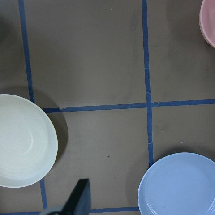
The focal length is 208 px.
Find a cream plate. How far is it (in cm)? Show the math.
Pixel: (19, 140)
Opposite edges: (25, 98), (25, 186)
Apparent size = 186 - 98 = 88 px
True size: about 19.0 cm
Depth = focal length * true size / apparent size = 208 * 19.0 / 88 = 44.9 cm
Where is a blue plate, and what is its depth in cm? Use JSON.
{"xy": [182, 185], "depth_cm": 46.8}
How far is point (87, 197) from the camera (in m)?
0.14
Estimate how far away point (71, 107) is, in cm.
44.3
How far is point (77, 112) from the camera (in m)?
0.45
